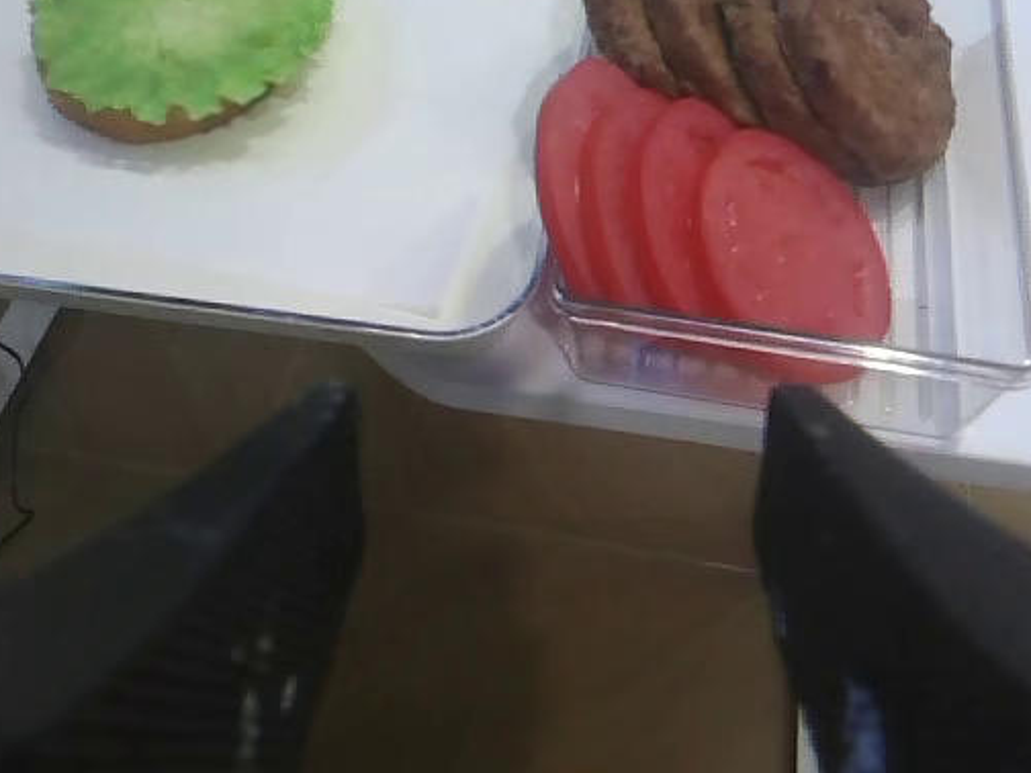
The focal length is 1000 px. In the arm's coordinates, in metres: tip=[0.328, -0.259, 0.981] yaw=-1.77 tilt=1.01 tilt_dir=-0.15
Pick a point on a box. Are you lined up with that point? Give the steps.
Box: at (999, 162)
Going straight down, the gripper lands at: (610, 730)
Gap right in the picture ≈ 0.128 m
Gap up in the picture ≈ 0.155 m
Picture right, in the arm's axes = (cos(yaw), sin(yaw)) = (cos(-1.77), sin(-1.77)) = (-0.198, -0.980)
Picture up, in the arm's axes = (-sin(yaw), cos(yaw)) = (0.980, -0.198)
Move = gap right × picture right + gap up × picture up = 0.128 × (-0.198, -0.980) + 0.155 × (0.980, -0.198) = (0.127, -0.156) m
Target = tip + move = (0.328, -0.259) + (0.127, -0.156) = (0.455, -0.415) m
Length of the move = √(0.127² + (-0.156)²) = 0.201 m
Lined up (within 0.02 m)? 0.201 ≥ 0.02, so no
